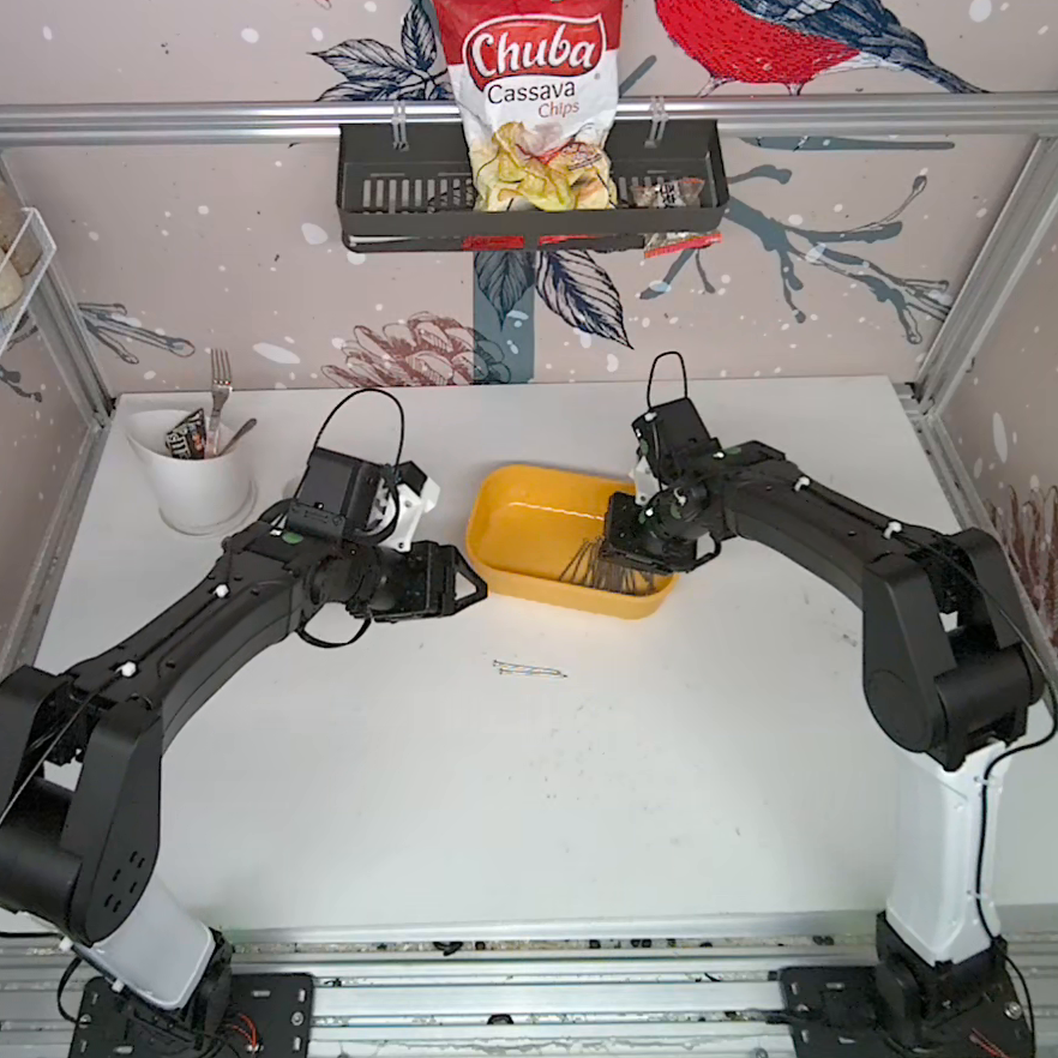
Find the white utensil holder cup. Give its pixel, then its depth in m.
(197, 492), 1.019 m
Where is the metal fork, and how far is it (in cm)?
(217, 362), 107.3 cm
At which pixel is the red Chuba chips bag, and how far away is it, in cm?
(541, 120), 85.2 cm
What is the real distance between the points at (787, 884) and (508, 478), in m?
0.523
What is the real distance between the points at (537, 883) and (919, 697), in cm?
44.3
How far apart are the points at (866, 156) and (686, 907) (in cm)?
85.8
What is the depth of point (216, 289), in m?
1.154
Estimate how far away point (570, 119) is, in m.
0.858
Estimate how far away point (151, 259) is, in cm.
111.8
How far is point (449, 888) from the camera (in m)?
0.834
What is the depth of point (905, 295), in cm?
119.9
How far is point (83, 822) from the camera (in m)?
0.451
